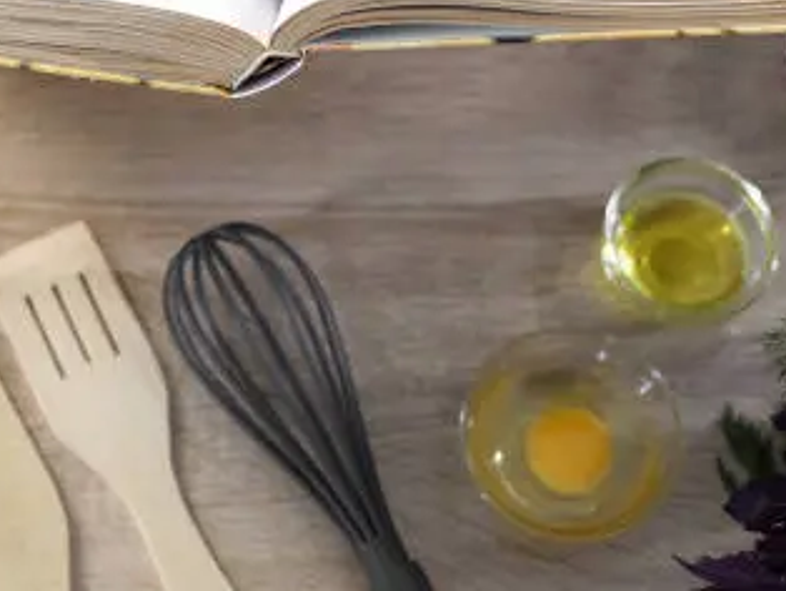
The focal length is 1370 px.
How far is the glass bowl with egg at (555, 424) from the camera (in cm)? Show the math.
Edge pixels: (460, 436), (679, 436)
Real size: about 12.5 cm
Apparent size = 679 - 460 = 219 px
Distance = focal length * real size / apparent size = 1370 * 12.5 / 219 = 78.2 cm
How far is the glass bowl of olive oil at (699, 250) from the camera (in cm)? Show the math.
Edge pixels: (599, 244), (777, 244)
Real size: about 10.6 cm
Apparent size = 777 - 599 = 178 px
Distance = focal length * real size / apparent size = 1370 * 10.6 / 178 = 81.6 cm
